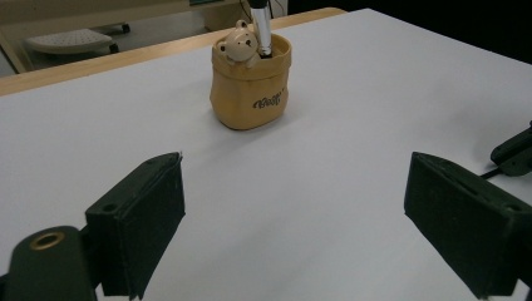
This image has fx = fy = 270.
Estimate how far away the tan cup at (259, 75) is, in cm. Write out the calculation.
Real size ≈ 7.5 cm
Edge pixels: (212, 73), (287, 77)
Size in the image = √((287 - 212)² + (77 - 73)²) = 75 px
Distance from the camera = focal length · real size / size in the image = 270 · 7.5 / 75 = 27.0 cm
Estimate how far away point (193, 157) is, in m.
0.259
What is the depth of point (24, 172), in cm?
23.6
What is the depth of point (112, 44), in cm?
166.6
